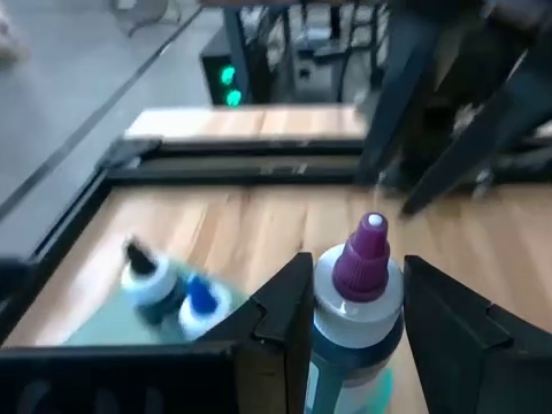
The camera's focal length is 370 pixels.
Operator: what depth is the bottle at (359, 281) at
[centimetres] Number only.
Robot: 9.4
